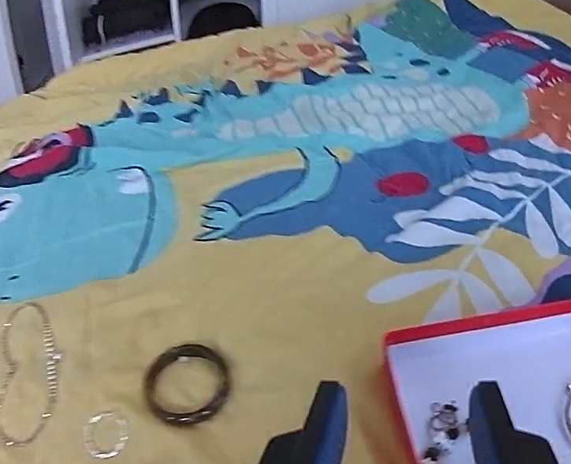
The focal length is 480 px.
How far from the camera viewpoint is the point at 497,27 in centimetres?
86.9

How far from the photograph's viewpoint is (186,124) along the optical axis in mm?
775

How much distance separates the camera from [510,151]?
59.6cm

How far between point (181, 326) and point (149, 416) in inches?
3.67

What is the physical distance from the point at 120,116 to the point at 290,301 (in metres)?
0.561

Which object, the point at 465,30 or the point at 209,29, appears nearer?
the point at 465,30

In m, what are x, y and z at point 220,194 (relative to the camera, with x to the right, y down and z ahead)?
(-0.081, -0.046, 0.583)

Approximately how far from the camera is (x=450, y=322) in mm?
344

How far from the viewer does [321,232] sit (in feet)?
1.637

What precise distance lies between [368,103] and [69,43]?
3.732 feet

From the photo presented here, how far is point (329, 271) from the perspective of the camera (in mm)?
451

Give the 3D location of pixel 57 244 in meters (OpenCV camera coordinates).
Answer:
(-0.285, 0.010, 0.548)

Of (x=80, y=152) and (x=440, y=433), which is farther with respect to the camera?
(x=80, y=152)

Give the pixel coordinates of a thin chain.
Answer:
[24, 375]

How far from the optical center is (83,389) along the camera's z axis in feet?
1.243

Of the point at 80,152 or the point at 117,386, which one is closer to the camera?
the point at 117,386

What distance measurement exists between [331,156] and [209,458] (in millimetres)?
416

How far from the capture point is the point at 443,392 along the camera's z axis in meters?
0.334

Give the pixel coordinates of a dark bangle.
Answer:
(189, 383)
